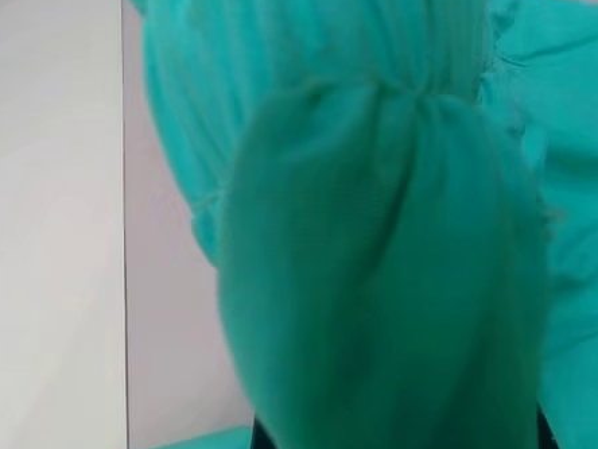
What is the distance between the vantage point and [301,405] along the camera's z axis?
0.292 feet

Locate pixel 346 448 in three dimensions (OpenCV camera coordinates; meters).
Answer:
(0.007, 0.031, 0.071)

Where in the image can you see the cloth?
(375,328)

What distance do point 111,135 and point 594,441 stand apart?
0.341 metres

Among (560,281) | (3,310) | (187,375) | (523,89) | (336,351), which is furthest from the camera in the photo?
(3,310)

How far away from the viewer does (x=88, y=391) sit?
0.901 ft

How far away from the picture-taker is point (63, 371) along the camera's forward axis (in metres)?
0.289

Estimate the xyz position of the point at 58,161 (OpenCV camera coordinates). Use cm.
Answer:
(-17.5, -4.6, 39.2)

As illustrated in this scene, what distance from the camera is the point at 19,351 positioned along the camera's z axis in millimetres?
311

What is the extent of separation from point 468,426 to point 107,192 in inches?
12.51

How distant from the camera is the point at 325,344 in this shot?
9.8 cm

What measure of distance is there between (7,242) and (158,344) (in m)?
0.170

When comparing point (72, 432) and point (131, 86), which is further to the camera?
point (131, 86)

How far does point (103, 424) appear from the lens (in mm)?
260

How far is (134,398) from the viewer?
0.853ft

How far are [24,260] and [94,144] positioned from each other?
0.093 m

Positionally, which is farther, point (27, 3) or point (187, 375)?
point (27, 3)

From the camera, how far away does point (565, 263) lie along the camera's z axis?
0.142 metres
